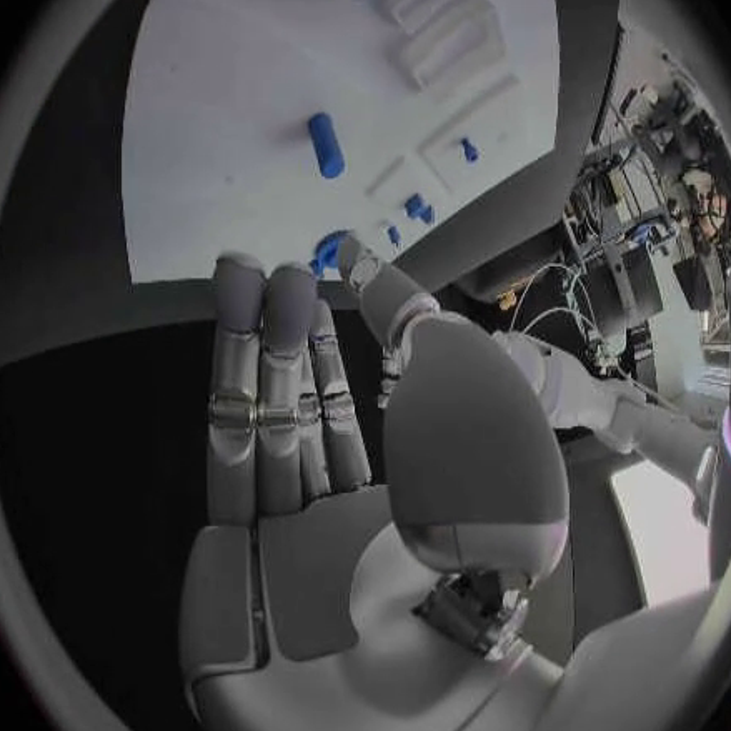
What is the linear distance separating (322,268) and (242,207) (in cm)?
14.3

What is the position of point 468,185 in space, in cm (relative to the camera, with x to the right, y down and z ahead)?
(13.9, -19.4, 24.6)

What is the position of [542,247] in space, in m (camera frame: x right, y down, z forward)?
(1.043, -0.557, 1.010)

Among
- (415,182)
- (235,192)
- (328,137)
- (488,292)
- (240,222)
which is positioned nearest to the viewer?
(328,137)

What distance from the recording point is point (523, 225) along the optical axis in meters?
0.43

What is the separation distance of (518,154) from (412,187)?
0.15 m

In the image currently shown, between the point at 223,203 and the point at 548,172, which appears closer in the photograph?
the point at 223,203

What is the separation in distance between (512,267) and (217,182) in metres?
1.51

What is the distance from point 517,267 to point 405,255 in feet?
3.83

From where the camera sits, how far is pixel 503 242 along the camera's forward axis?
510mm

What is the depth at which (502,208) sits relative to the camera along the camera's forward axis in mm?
335

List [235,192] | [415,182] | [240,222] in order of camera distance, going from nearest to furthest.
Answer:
1. [235,192]
2. [240,222]
3. [415,182]

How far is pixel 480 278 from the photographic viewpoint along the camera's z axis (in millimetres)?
1334

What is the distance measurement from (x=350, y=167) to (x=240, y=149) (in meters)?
0.10

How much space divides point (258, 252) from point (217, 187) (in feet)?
0.33

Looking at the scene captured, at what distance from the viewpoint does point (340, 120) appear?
127 millimetres

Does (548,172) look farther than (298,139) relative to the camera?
Yes

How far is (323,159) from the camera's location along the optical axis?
0.368ft

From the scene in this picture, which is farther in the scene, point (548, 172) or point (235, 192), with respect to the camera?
point (548, 172)

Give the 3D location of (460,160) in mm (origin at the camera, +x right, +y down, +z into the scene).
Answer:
(105, -182, 195)

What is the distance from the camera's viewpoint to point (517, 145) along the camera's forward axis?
18.1cm

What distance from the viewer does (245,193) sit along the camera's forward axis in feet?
0.50

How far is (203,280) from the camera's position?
22.7cm
